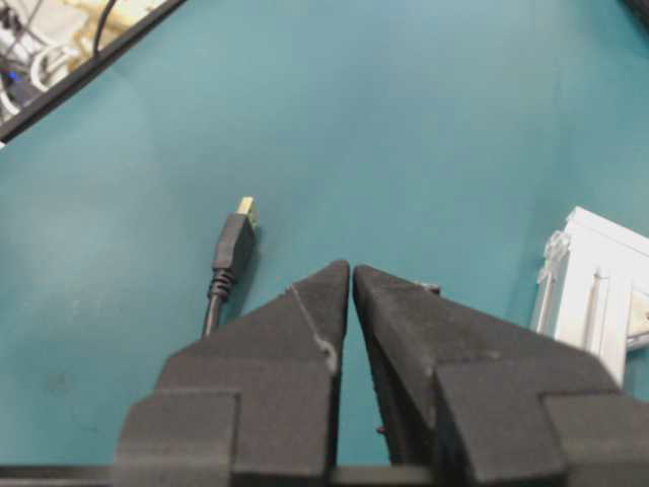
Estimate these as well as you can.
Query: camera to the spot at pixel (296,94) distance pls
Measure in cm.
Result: Approximately 34 centimetres.
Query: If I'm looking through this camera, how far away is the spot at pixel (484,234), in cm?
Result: The spot at pixel (484,234) sits about 31 centimetres away.
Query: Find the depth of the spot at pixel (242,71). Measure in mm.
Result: Somewhere near 346 millimetres.
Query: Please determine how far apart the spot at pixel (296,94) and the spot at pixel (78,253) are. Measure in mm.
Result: My estimate is 142 millimetres.
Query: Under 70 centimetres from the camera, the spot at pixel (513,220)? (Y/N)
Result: Y
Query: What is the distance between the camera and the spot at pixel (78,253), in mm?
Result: The spot at pixel (78,253) sits about 264 millimetres away.
